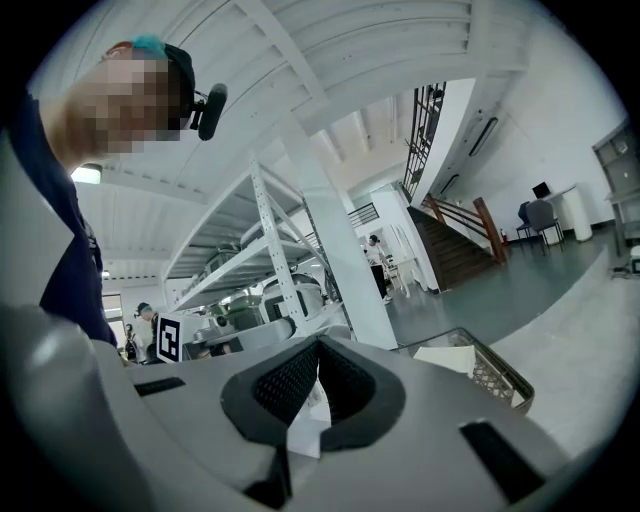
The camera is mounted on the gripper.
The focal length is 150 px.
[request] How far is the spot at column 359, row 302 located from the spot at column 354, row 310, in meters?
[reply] Roughly 0.060 m in a straight line.
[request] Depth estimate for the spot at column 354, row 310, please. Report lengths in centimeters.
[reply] Roughly 90.2 cm.
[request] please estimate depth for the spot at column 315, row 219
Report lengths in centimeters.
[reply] 100.9 cm from the camera.
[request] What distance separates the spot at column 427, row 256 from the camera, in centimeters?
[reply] About 232.7 cm from the camera.
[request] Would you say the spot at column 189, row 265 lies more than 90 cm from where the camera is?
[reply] yes
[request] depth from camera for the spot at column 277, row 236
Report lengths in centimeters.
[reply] Its depth is about 60.7 cm.
